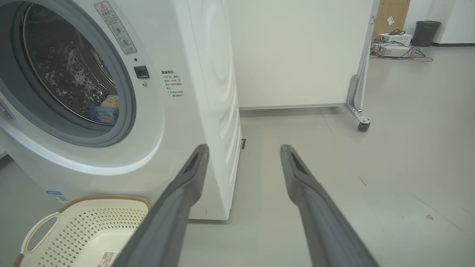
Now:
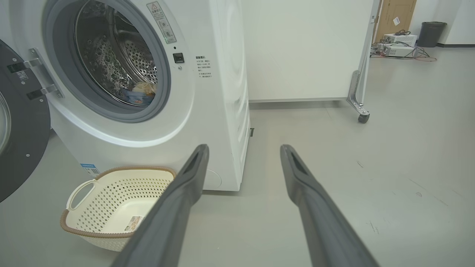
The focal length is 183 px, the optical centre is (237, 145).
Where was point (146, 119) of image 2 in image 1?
[112, 143]
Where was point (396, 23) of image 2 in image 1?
[390, 22]
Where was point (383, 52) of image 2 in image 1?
[379, 52]
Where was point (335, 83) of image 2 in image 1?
[332, 88]
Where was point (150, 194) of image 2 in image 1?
[126, 225]
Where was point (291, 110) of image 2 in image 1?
[285, 117]
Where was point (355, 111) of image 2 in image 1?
[355, 119]
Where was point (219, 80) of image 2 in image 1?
[195, 99]
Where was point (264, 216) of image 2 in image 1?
[257, 249]
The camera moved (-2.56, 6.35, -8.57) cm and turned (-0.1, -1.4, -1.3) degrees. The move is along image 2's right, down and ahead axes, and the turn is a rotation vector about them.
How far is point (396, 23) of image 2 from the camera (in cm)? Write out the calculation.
In image 1: (390, 22)
Lens distortion: too large to triangulate
Depth: about 219.3 cm
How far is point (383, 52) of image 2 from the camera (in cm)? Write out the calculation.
In image 1: (379, 52)
Lens distortion: too large to triangulate
Depth: about 206.0 cm
